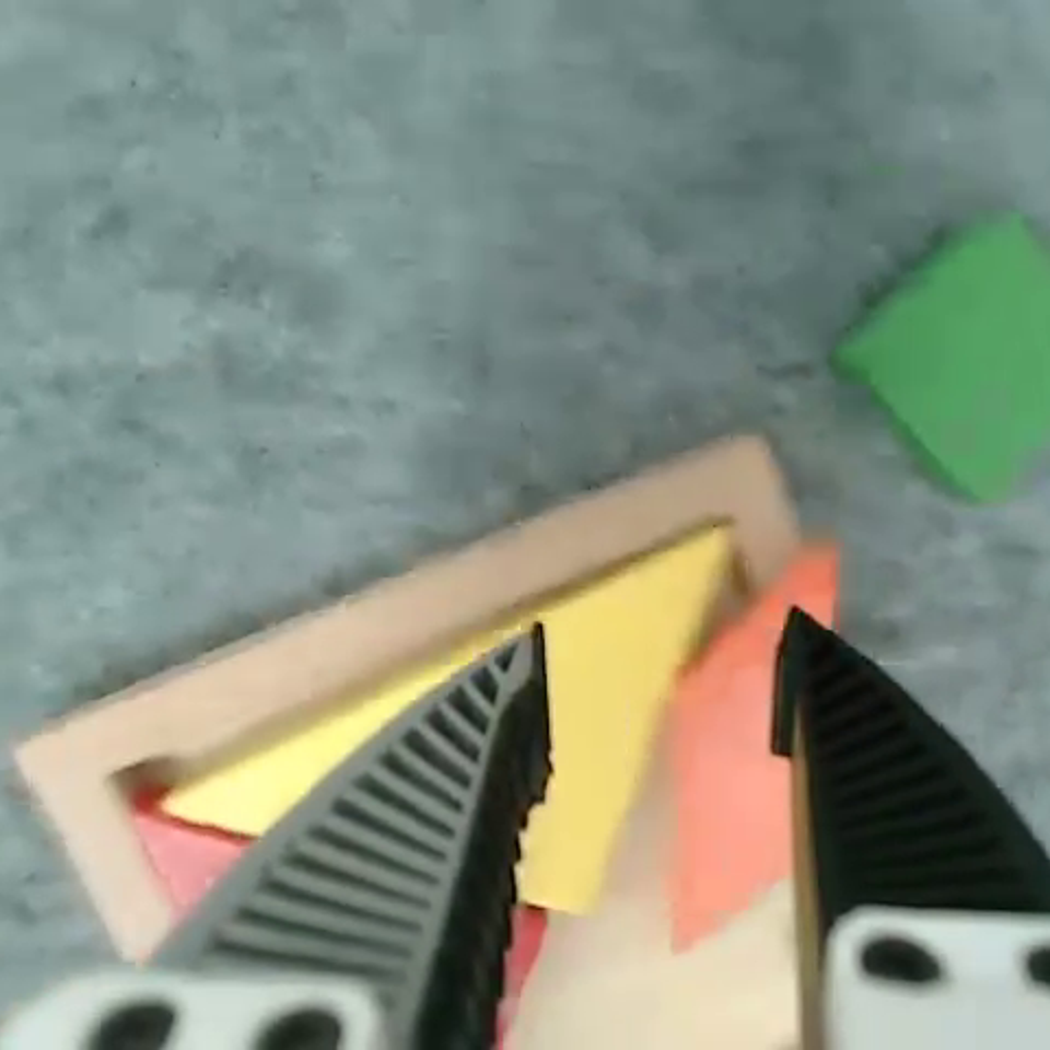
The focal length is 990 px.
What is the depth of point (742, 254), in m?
0.154
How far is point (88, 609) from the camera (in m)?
0.147
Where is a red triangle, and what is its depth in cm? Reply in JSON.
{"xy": [731, 858], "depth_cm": 15.4}
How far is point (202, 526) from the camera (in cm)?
14.7
